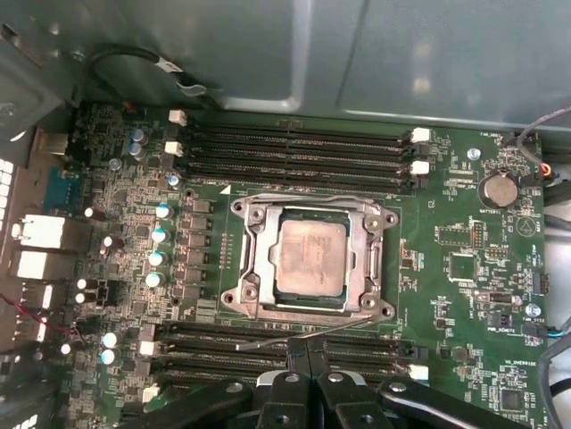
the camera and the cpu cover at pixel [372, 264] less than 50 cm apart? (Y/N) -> Y
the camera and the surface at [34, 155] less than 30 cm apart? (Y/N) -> Y
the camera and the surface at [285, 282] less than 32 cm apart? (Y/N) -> Y
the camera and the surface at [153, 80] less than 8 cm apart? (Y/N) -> N
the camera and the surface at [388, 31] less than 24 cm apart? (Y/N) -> Y
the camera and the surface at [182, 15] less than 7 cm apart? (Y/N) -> N
